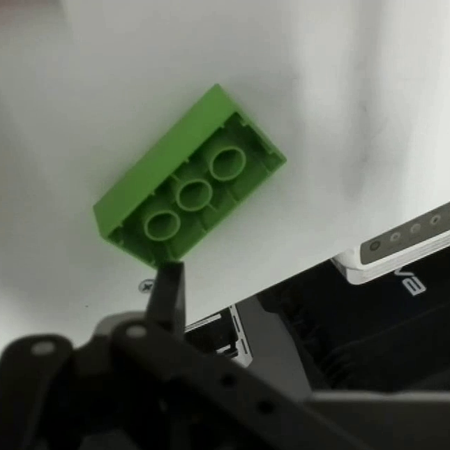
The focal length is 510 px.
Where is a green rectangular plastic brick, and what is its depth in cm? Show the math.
Location: (214, 158)
Opposite edges: (117, 246), (251, 122)
Apparent size = sqrt((251 - 117)^2 + (246 - 122)^2) = 183 px
True size: about 6.6 cm
Depth = focal length * true size / apparent size = 510 * 6.6 / 183 = 18.4 cm
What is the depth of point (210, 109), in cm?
17.6
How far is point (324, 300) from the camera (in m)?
1.067
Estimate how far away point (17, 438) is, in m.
0.082
